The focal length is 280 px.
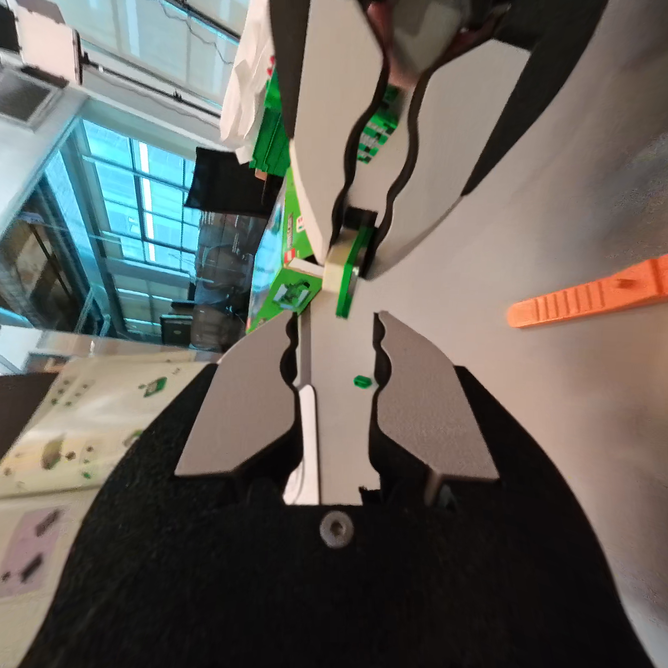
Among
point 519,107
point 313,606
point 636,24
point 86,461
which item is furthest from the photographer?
point 86,461

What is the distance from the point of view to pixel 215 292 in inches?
144.64

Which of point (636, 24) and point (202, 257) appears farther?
point (202, 257)

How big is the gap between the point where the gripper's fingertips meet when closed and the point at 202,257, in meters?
4.14

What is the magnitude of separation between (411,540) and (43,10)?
7.456 feet

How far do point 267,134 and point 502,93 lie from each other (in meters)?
0.59

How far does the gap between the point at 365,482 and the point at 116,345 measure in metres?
4.17

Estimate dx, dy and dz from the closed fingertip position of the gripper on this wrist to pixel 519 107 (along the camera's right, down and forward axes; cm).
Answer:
(5.9, -6.3, -5.5)

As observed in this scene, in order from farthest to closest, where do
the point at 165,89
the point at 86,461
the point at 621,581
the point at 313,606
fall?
1. the point at 165,89
2. the point at 86,461
3. the point at 621,581
4. the point at 313,606

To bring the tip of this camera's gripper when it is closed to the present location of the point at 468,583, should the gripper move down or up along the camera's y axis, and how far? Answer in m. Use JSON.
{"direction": "down", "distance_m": 0.048}

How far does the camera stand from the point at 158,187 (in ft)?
14.29

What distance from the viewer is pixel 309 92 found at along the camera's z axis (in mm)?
97

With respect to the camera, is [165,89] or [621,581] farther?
[165,89]

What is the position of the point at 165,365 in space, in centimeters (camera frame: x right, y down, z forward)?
(-25.3, 4.7, 42.1)

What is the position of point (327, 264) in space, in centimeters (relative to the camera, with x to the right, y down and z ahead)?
(-0.3, -3.0, 12.3)

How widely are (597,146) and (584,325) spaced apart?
94mm

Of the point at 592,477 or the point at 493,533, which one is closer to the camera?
the point at 493,533

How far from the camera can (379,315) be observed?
0.12 m

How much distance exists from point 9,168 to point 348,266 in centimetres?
390.4

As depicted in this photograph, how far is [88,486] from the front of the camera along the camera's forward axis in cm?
31.3

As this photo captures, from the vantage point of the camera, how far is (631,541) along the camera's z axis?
112mm

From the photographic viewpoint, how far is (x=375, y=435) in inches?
2.83

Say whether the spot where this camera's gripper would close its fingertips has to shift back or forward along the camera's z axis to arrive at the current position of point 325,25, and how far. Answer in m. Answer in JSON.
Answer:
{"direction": "back", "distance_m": 0.057}

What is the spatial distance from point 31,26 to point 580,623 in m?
2.32

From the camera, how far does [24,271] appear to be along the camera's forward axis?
3579mm

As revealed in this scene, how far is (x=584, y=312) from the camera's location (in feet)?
0.44

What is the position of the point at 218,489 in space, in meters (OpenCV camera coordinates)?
(-0.024, 0.033, 0.059)
